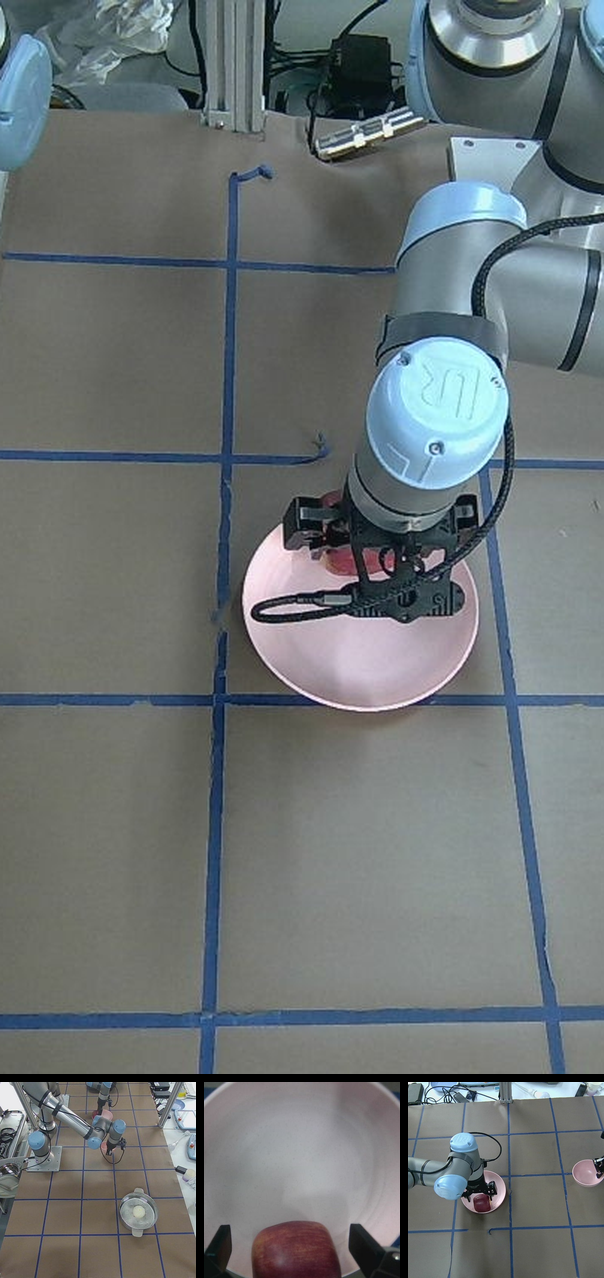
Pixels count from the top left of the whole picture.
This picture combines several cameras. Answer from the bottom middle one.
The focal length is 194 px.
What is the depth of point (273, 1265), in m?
0.12
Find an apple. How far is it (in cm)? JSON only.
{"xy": [295, 1256], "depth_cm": 11.5}
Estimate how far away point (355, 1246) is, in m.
0.13
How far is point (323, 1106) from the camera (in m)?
0.14
